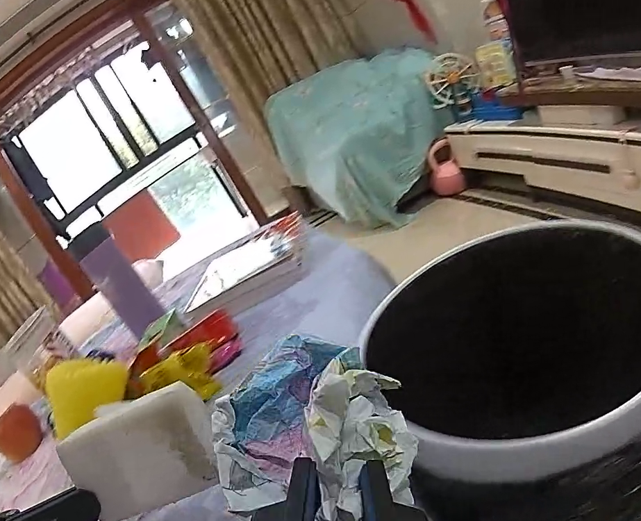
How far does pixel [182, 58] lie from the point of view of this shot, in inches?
99.8 in
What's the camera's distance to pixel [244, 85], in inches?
95.8 in
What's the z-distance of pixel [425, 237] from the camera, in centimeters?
160.6 cm
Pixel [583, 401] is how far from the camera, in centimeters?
22.3 cm
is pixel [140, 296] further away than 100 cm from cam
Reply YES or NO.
NO
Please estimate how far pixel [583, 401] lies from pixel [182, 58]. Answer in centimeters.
293.6 cm
